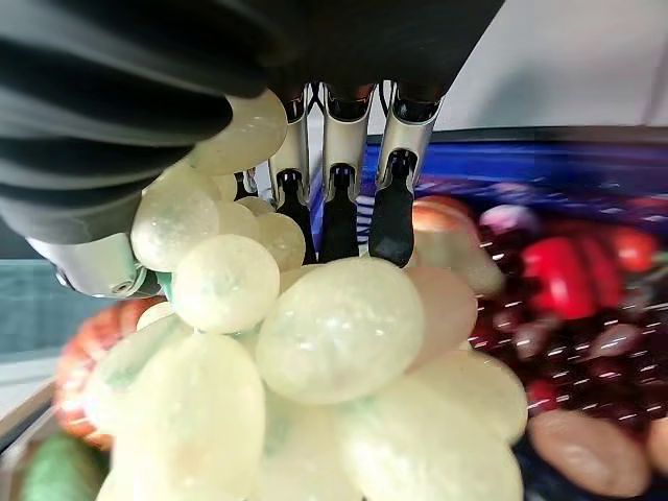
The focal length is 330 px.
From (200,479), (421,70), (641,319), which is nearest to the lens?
(200,479)

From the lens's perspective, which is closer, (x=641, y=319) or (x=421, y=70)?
(x=421, y=70)

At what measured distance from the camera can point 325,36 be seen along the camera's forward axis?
66 mm

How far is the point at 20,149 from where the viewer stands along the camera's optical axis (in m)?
0.04

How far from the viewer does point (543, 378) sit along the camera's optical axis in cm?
33.0

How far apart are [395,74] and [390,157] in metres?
0.05

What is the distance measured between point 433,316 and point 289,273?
0.109 ft

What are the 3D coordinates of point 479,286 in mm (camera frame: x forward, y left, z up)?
(353, -170, -17)

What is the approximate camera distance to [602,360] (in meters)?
0.31

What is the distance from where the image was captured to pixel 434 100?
0.362ft

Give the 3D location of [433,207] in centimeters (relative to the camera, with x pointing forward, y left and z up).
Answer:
(39.6, -13.7, 7.5)

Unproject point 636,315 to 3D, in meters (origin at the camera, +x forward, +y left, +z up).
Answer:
(0.302, -0.288, -0.040)

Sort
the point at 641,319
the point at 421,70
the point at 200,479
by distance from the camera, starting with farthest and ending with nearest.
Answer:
the point at 641,319
the point at 421,70
the point at 200,479

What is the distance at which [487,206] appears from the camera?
374 mm

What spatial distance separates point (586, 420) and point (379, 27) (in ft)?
1.32

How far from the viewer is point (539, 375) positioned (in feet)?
1.09

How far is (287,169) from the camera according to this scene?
137mm

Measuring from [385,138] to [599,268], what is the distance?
1.006ft

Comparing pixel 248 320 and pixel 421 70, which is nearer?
pixel 248 320

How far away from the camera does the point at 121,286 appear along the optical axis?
3.19 inches

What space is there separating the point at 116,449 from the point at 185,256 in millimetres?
37
